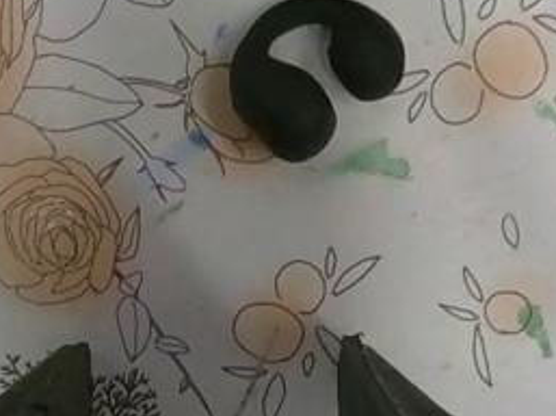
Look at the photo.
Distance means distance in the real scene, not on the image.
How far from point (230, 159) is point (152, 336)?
About 1.4 in, straight-line.
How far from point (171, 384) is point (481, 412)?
About 2.2 in, straight-line.
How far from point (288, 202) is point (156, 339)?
About 1.3 in, straight-line.
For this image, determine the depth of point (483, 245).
The camera is 5.8 in from point (483, 245).
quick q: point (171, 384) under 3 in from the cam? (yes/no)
No.
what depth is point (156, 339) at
It's roughly 5.9 in from the lens.
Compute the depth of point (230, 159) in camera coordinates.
About 5.7 in.
